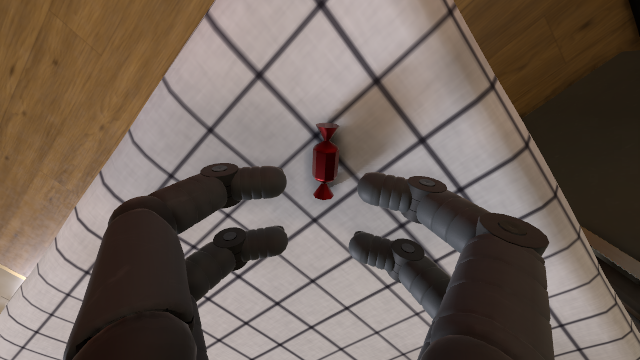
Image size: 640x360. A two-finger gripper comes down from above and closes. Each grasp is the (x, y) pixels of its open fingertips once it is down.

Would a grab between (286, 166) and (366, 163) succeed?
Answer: Yes

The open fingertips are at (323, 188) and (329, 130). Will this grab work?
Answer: No

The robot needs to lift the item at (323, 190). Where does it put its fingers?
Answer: [[295, 160], [356, 161]]

